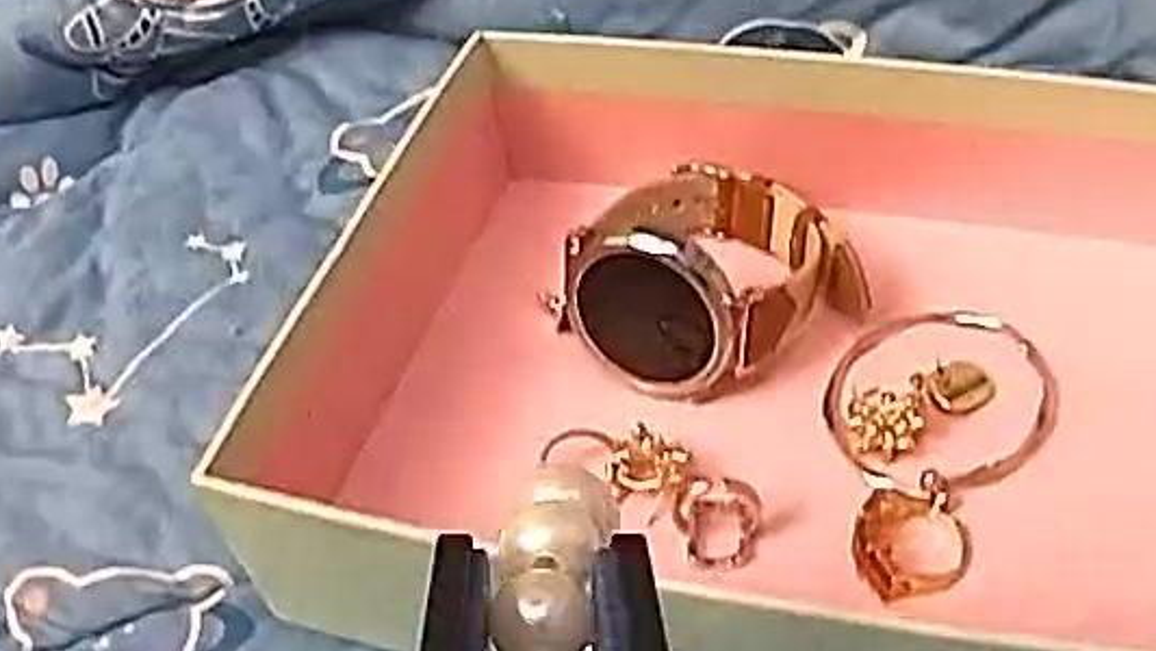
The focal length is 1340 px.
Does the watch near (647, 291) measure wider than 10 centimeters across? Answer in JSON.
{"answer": false}
